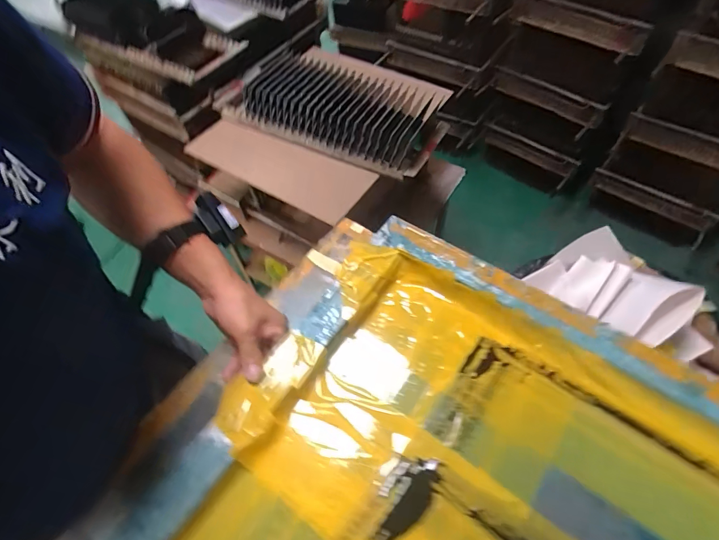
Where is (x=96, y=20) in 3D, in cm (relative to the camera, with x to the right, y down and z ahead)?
(-74.7, -70.6, 112.6)

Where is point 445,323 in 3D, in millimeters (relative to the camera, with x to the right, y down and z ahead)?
(106, 65, 490)

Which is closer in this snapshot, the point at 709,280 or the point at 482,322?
the point at 482,322

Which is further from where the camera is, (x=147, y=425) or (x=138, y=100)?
(x=138, y=100)

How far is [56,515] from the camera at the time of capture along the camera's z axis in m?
0.424

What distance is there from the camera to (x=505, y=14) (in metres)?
1.318

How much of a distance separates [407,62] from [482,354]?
155.0cm

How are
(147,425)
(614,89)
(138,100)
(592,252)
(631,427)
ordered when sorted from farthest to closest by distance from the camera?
(614,89) → (138,100) → (592,252) → (147,425) → (631,427)

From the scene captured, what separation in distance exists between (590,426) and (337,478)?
0.273m

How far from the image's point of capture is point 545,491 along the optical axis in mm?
391

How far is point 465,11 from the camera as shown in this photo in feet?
4.478

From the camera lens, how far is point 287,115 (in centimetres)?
86.7

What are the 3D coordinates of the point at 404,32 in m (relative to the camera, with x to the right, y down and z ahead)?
(0.197, -1.039, 1.740)

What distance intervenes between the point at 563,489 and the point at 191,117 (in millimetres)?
1062

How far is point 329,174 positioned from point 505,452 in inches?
23.70

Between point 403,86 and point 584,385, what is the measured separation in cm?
68.0

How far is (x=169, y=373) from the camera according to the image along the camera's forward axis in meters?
0.513

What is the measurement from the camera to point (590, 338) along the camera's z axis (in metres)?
0.446

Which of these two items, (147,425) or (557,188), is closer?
(147,425)

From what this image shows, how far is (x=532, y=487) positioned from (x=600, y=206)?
1576 millimetres

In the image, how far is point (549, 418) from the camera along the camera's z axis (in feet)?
1.408

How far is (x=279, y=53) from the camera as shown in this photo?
0.971m

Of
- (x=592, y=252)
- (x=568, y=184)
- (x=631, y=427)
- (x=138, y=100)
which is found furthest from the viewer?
(x=568, y=184)
